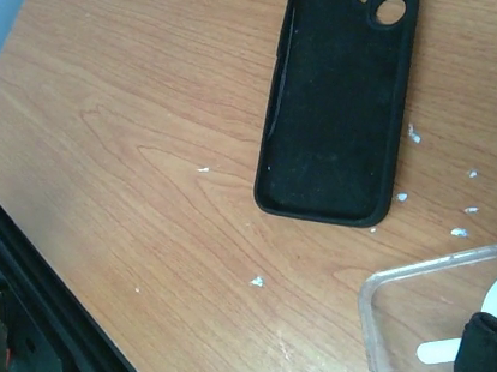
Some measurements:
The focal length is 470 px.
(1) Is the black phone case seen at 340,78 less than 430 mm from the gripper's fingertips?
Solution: Yes
